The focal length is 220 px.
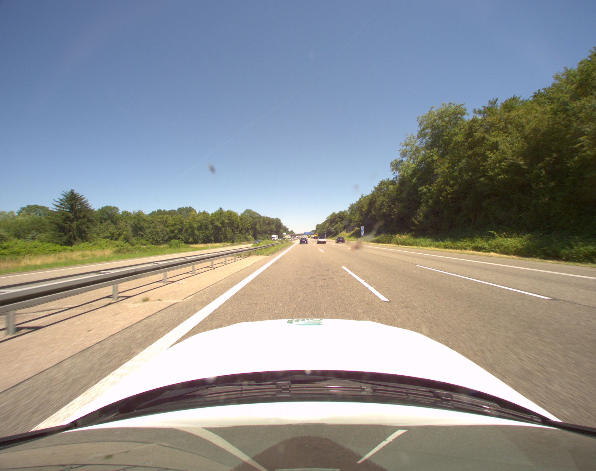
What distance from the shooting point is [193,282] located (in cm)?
773

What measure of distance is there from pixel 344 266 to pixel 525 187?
20022 millimetres

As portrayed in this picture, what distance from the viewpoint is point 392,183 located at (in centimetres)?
4994

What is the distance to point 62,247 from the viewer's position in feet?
155

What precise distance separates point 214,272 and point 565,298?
11.3m

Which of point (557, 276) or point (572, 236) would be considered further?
point (572, 236)

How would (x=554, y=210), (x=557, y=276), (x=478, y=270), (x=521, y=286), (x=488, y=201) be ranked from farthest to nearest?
(x=488, y=201) → (x=554, y=210) → (x=478, y=270) → (x=557, y=276) → (x=521, y=286)

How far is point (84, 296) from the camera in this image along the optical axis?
618 cm

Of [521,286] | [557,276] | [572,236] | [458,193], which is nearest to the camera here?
[521,286]

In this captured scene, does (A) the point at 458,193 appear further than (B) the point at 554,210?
Yes

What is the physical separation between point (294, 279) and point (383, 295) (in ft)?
10.9

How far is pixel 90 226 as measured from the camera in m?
60.2

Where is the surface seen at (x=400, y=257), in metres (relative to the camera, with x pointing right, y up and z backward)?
(6.70, -1.56, -15.18)

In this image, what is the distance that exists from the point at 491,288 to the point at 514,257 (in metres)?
10.8

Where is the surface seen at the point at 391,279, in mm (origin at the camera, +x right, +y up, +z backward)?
(3073, -1533, -7682)

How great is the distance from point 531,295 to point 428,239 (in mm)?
25267

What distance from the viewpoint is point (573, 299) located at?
4997 mm

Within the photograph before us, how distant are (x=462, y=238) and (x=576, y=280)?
16.6 m

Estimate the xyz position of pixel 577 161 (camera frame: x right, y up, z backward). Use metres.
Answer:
(17.01, 4.42, -13.75)

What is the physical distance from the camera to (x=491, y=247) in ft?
57.9

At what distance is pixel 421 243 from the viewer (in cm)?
2829

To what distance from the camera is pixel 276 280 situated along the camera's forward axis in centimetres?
786

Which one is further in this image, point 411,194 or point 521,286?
point 411,194
